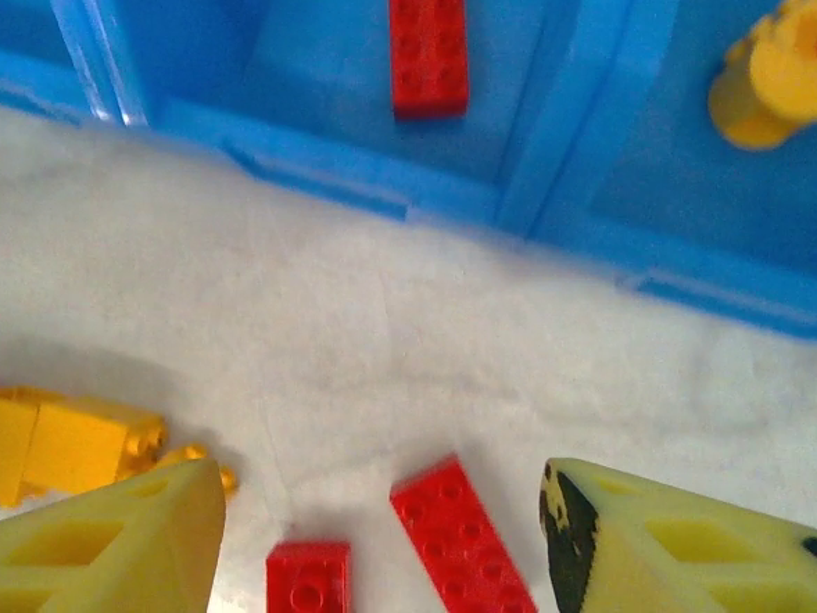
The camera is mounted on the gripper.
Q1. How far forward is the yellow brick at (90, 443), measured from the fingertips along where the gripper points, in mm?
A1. 97 mm

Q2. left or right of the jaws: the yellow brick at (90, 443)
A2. left

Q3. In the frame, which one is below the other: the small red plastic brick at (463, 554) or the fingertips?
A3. the small red plastic brick at (463, 554)

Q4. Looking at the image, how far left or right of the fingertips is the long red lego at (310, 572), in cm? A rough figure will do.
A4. 3 cm left

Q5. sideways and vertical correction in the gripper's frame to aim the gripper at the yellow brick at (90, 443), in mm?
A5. 114 mm left, then 80 mm down

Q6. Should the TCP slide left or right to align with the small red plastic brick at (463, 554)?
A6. right

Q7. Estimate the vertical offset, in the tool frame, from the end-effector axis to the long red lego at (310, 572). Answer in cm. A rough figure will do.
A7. 12 cm down

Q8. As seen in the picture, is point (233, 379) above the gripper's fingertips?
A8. yes

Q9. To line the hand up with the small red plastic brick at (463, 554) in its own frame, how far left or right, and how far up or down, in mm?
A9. 33 mm right, then 113 mm down

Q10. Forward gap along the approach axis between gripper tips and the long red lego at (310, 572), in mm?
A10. 73 mm

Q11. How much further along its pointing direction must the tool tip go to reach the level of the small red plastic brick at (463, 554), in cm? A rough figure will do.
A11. 7 cm

